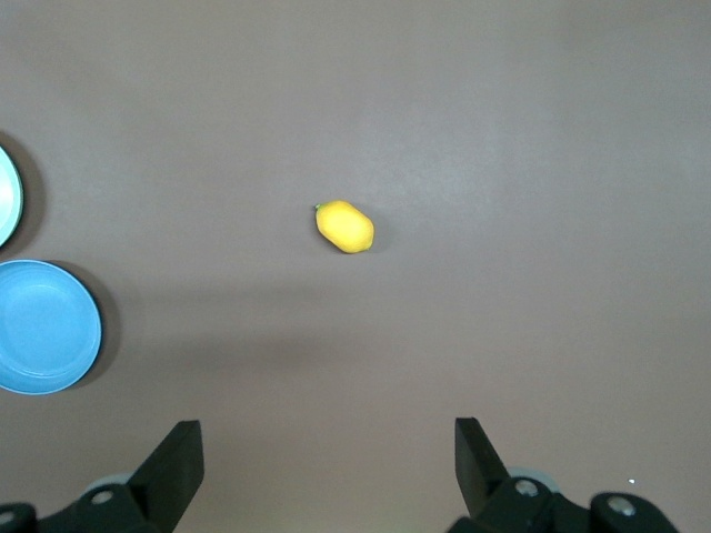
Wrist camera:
**Question:** How far forward must the end effector still travel before its fingertips come level with the lemon at pixel column 341, row 222?
1) 27.1 cm
2) 41.4 cm
3) 17.7 cm
4) 11.6 cm
**Answer:** 2

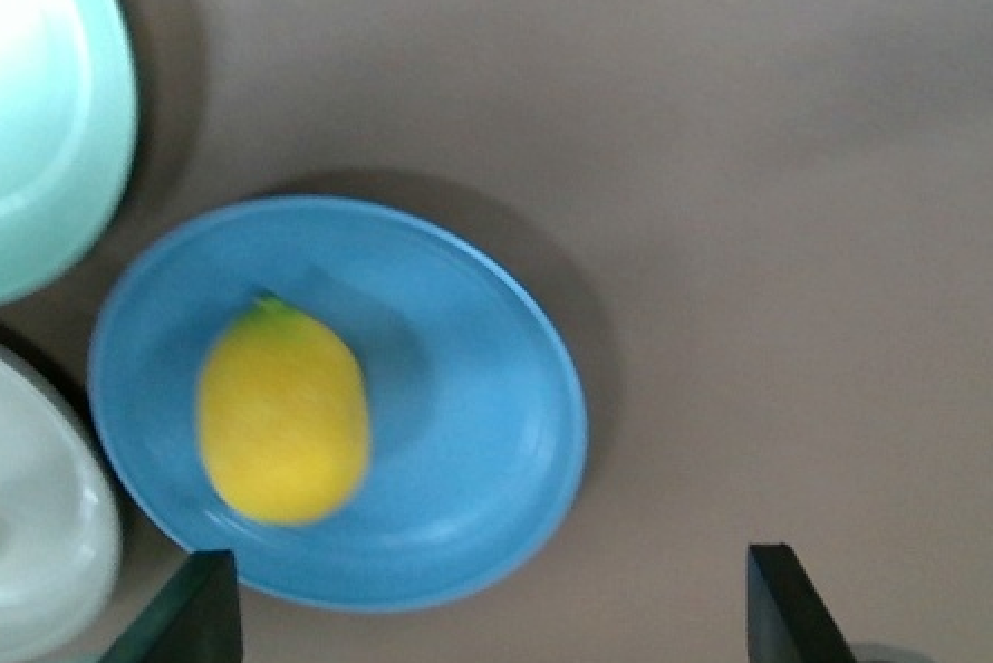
**Question:** How far forward must the end effector still travel before its fingertips come level with the lemon at pixel column 282, row 409?
1) 13.7 cm
2) 8.7 cm
**Answer:** 1

